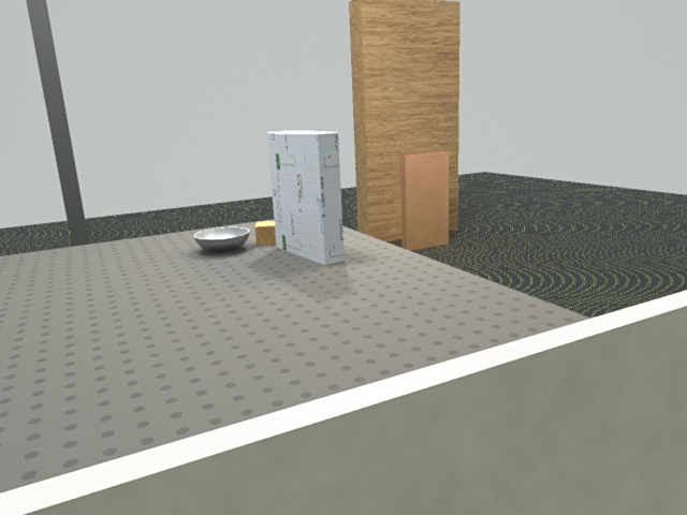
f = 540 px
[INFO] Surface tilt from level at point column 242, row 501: 90°
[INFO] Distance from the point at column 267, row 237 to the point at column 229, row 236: 0.09 m
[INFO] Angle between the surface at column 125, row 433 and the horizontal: 0°
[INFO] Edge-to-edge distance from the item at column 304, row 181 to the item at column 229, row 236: 0.05 m
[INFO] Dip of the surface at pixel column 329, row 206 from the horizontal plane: 90°
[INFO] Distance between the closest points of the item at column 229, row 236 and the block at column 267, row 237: 0.01 m
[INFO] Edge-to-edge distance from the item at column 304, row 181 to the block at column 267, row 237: 0.02 m
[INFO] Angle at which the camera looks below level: 15°
